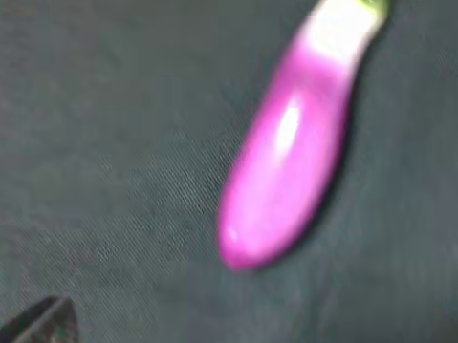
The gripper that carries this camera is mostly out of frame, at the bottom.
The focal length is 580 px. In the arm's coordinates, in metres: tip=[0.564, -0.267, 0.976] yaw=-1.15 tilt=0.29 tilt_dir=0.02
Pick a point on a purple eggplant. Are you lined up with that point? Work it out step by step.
Purple eggplant: at (295, 140)
Where the gripper would land: (228, 188)
Gap right in the picture ≈ 0.036 m
Gap up in the picture ≈ 0.029 m
Picture right, in the arm's axes = (cos(yaw), sin(yaw)) = (cos(-1.15), sin(-1.15)) = (0.408, -0.913)
Picture up, in the arm's axes = (-sin(yaw), cos(yaw)) = (0.913, 0.408)
Move = gap right · picture right + gap up · picture up = 0.036 · (0.408, -0.913) + 0.029 · (0.913, 0.408) = (0.041, -0.021) m
Target = tip + move = (0.564, -0.267) + (0.041, -0.021) = (0.605, -0.288) m
Distance to move = √(0.041² + (-0.021)²) = 0.046 m
Lined up (within 0.02 m)? 0.046 ≥ 0.02, so no
